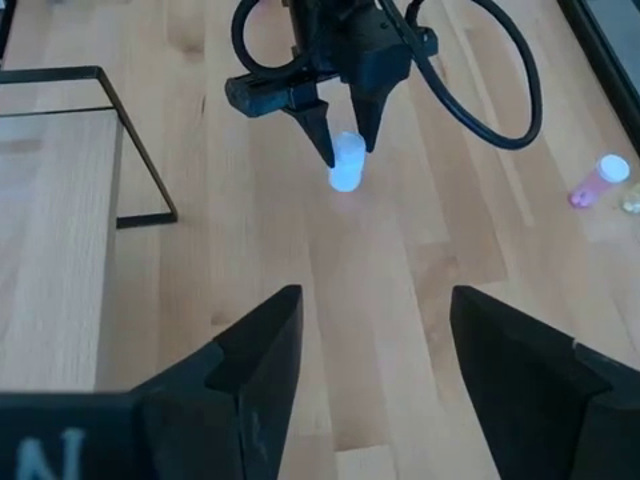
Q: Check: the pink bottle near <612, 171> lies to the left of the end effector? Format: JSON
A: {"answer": false}
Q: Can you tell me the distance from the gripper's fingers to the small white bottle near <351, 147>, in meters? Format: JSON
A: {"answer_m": 0.305}
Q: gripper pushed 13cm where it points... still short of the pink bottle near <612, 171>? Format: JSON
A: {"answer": true}
